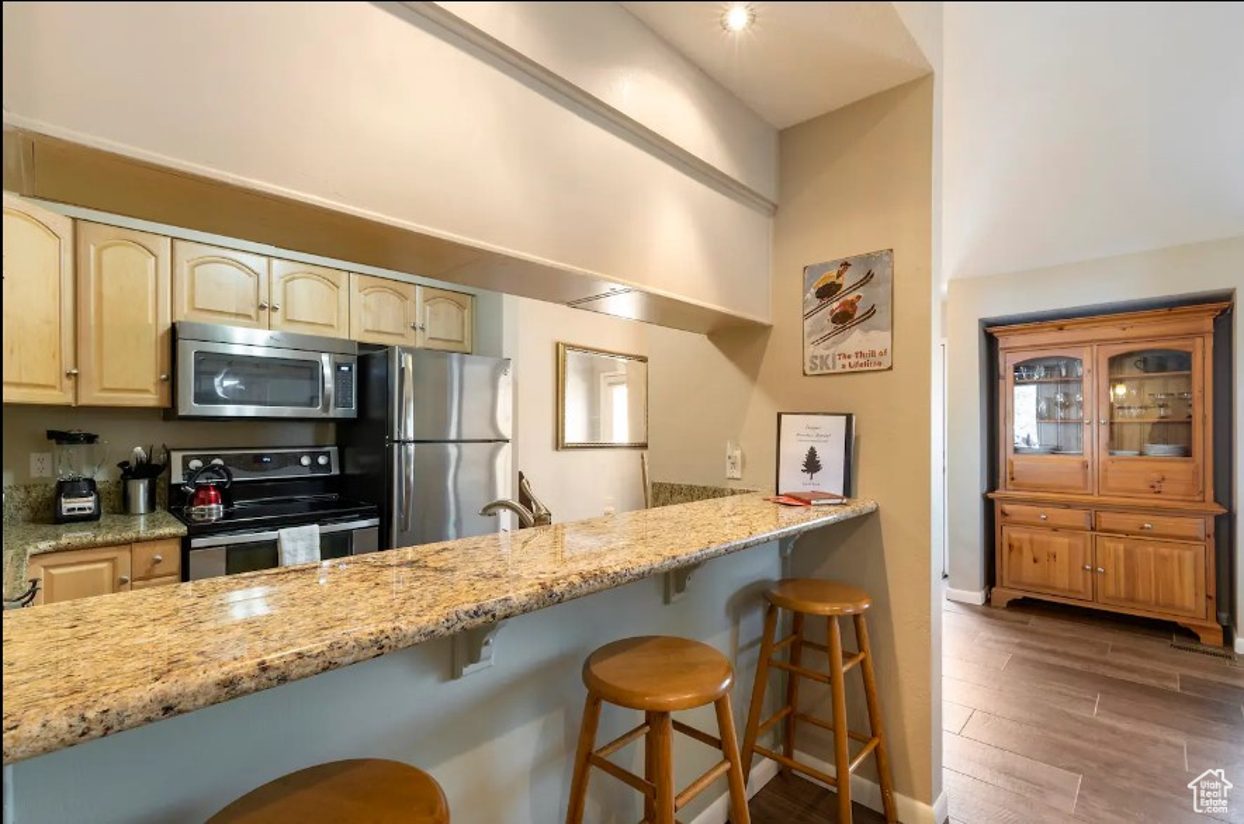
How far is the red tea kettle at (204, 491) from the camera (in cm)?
250.6
